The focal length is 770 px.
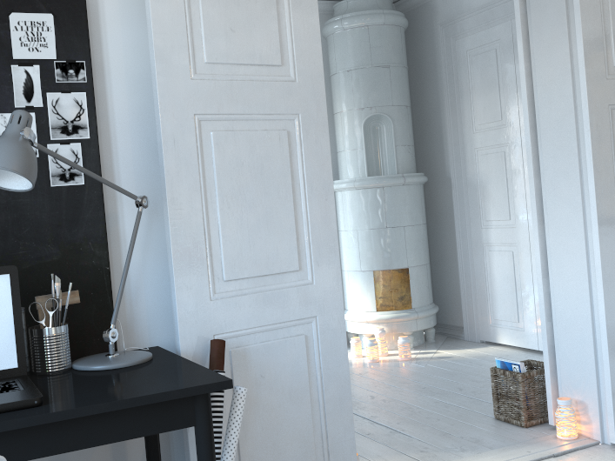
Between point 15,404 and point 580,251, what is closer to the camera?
point 15,404

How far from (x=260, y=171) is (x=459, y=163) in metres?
3.67

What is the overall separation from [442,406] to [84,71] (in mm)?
2786

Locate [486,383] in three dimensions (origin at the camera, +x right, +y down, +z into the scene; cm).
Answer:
(109, 92, 474)

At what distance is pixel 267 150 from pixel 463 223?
3.67 meters

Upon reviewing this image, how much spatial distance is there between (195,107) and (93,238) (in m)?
0.53

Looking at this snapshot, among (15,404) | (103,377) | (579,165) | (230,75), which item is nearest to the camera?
(15,404)

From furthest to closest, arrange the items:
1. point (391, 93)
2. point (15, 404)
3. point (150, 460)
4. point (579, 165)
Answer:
point (391, 93) → point (579, 165) → point (150, 460) → point (15, 404)

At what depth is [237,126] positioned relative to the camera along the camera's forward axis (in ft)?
8.45

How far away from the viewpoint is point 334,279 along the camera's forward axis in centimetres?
279

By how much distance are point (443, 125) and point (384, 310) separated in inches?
62.2

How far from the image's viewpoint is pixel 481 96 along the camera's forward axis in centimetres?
573

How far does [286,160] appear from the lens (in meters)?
2.68

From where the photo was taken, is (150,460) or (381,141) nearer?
(150,460)

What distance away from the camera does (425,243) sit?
6.06 metres

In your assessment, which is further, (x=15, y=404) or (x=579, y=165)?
(x=579, y=165)

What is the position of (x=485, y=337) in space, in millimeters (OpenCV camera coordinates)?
(1356, 817, 5945)

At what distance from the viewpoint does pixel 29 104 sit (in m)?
2.34

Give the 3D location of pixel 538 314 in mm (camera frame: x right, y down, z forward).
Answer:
(1601, 580, 5419)

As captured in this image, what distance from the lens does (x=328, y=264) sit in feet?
9.11

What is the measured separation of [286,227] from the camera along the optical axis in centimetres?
267

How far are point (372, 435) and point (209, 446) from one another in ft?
6.96

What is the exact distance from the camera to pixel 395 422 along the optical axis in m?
4.04
